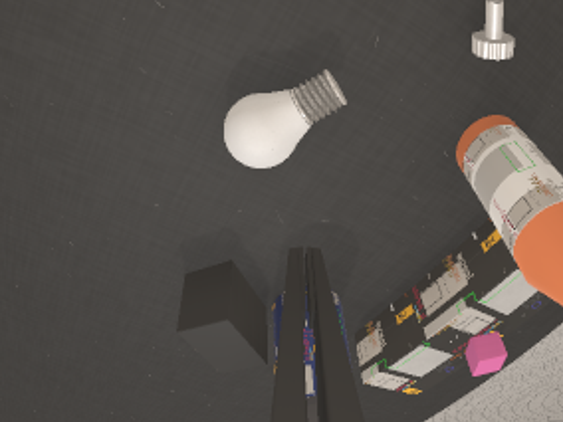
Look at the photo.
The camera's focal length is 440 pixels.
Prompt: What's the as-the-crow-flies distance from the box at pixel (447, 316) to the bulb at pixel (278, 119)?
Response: 23.4cm

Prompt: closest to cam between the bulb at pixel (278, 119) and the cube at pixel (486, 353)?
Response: the bulb

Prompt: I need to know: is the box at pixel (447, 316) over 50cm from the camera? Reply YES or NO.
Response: NO

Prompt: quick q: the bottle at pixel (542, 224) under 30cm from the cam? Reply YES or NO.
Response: YES

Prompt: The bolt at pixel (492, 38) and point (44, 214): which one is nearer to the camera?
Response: the bolt at pixel (492, 38)

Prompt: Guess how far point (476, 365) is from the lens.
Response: 36.2cm

